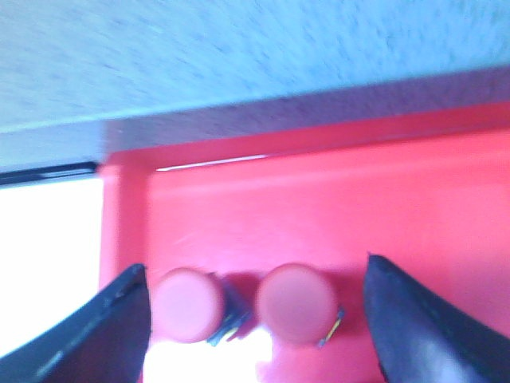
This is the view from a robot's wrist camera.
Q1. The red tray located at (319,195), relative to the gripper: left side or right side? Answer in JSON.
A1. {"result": "right"}

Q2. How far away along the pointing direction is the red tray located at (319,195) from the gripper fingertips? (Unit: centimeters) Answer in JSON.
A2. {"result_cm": 16.0}

